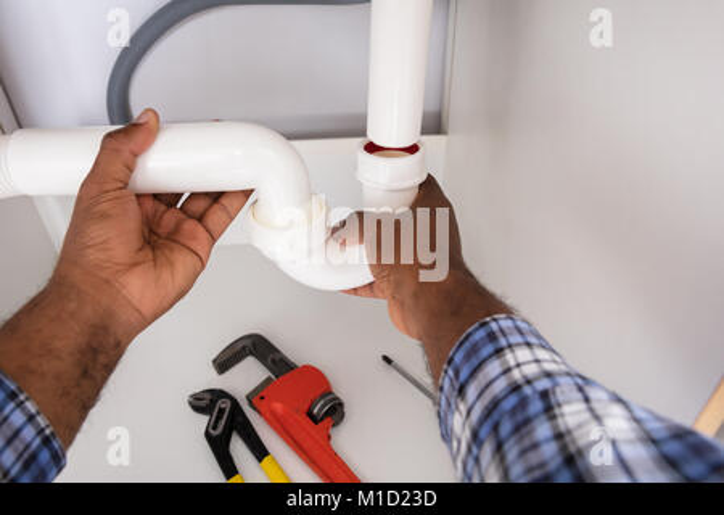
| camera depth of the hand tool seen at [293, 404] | 0.44 m |
